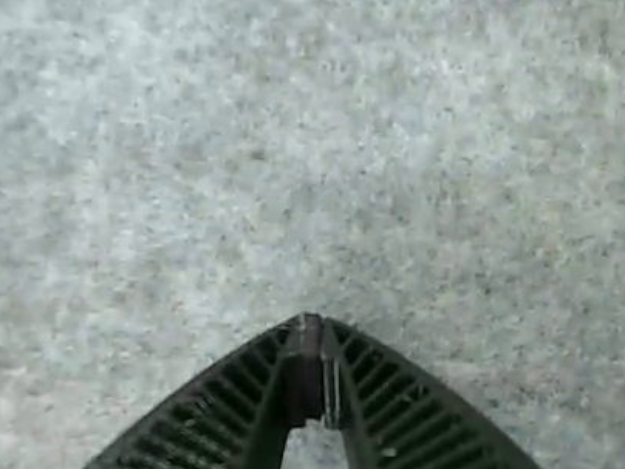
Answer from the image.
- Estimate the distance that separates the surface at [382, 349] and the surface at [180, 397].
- 0.032 metres
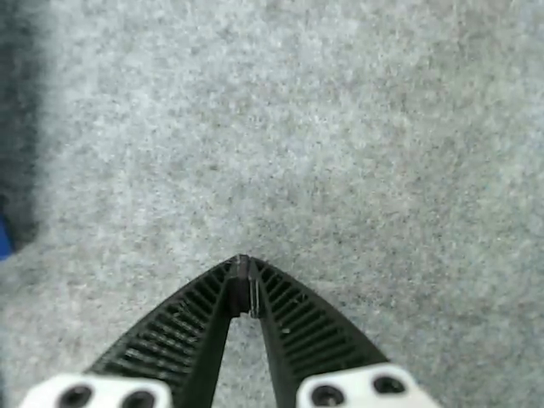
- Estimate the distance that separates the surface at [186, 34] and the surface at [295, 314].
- 0.092 metres
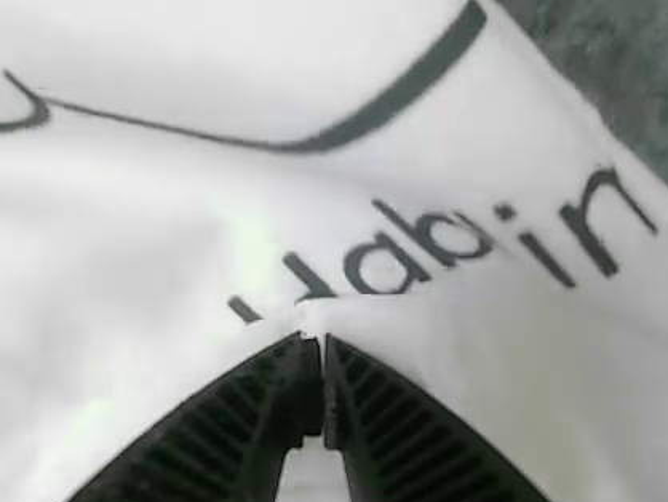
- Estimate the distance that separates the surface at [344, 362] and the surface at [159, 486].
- 0.041 metres
